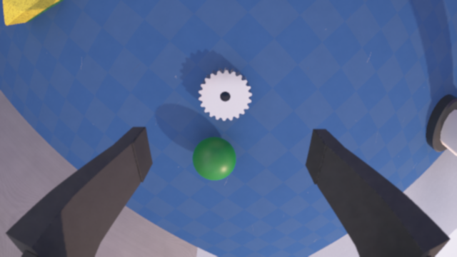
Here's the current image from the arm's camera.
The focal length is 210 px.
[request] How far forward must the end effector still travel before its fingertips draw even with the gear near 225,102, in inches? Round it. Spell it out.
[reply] three inches
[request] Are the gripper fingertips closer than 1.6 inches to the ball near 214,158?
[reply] no
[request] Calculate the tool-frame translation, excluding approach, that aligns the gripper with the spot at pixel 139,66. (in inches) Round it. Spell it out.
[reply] three inches to the left and one inch up
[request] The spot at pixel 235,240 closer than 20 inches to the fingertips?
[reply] yes
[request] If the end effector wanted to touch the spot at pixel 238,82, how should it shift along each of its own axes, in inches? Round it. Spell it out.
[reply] zero inches to the right, zero inches up and three inches forward
